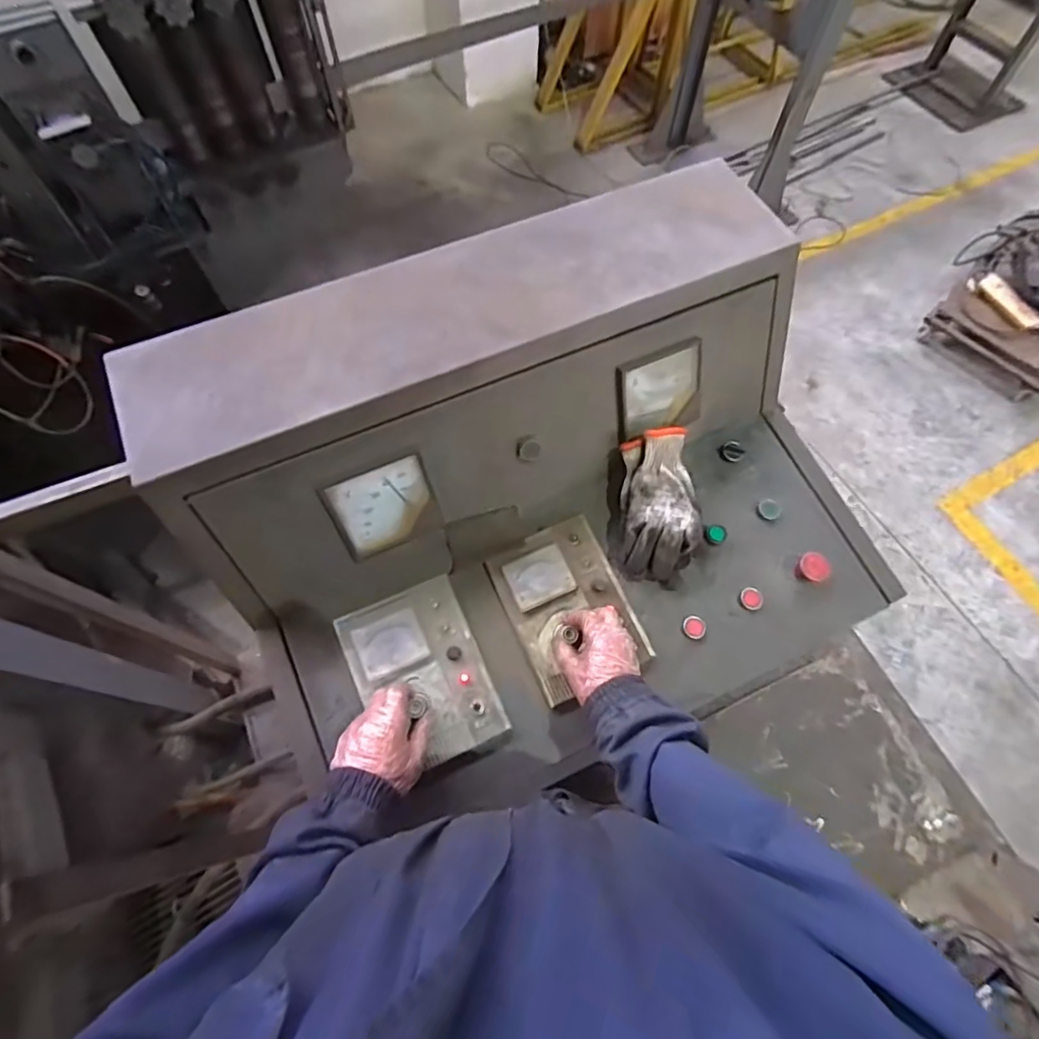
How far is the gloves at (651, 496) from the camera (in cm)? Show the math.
Edges: (659, 427), (659, 583)
Real size ≈ 21.0 cm
Size in the image = 583 - 427 = 156 px
Focal length ≈ 550 px
Distance from the camera = focal length · real size / size in the image = 550 · 21.0 / 156 = 74.0 cm
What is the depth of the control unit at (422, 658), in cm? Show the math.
Edges: (388, 599), (455, 758)
Real size ≈ 20.4 cm
Size in the image = √((455 - 388)² + (758 - 599)²) = 173 px
Distance from the camera = focal length · real size / size in the image = 550 · 20.4 / 173 = 64.9 cm
